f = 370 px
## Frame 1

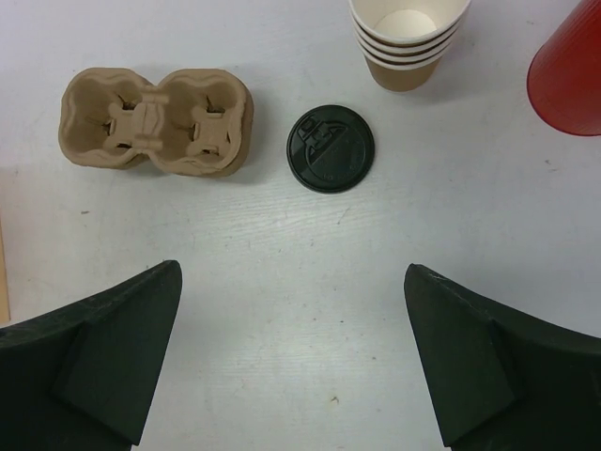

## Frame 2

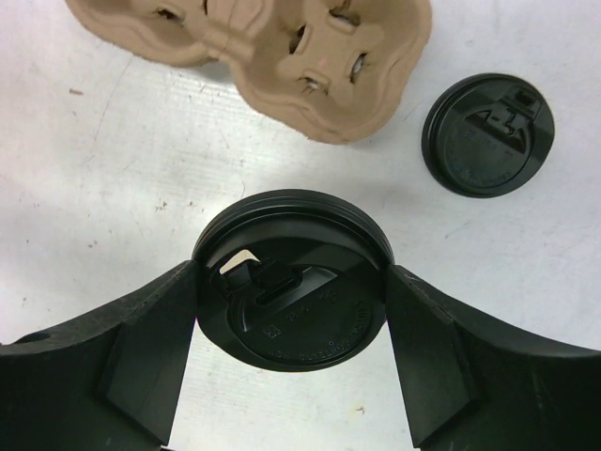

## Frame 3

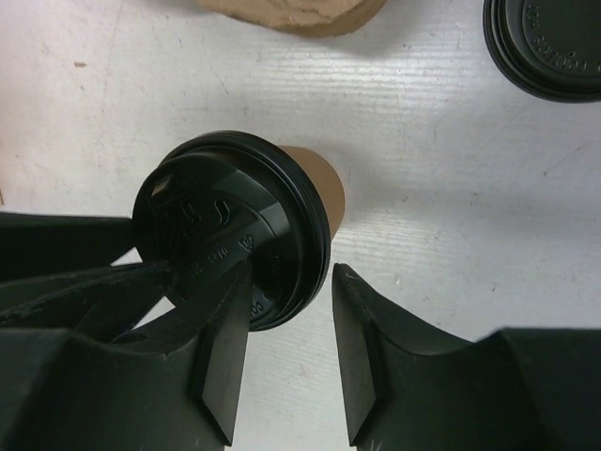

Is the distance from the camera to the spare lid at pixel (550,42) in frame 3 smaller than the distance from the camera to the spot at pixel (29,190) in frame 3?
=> Yep.
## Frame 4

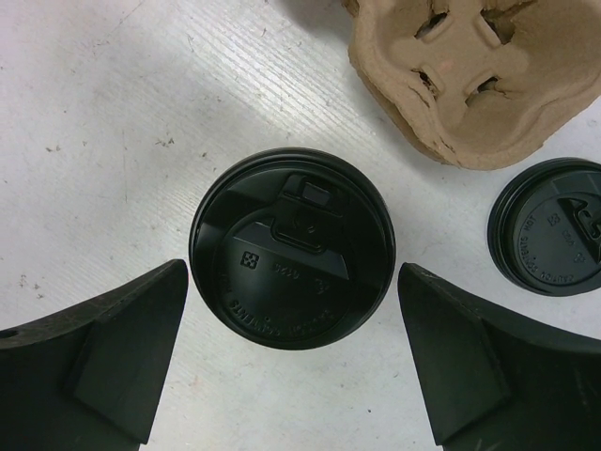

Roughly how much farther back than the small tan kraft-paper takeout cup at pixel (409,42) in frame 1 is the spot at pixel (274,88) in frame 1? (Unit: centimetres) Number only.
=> 15.6
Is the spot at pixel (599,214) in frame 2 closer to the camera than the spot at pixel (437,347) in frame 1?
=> Nope.
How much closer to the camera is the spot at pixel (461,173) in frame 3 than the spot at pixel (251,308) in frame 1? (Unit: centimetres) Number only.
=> 20.9
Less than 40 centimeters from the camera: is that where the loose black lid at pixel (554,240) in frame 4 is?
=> Yep.
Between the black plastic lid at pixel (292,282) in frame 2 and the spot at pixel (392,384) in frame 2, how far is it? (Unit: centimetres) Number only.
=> 25.1
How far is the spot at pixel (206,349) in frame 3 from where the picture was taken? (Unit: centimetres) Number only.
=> 7.4
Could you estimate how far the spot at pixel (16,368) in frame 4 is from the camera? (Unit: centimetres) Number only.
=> 5.9
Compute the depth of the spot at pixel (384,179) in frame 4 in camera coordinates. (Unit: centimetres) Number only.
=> 24.0
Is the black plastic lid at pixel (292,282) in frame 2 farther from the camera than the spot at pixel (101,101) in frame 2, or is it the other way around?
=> spot at pixel (101,101) in frame 2
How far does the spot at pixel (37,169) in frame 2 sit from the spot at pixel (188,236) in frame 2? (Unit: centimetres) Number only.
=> 14.5
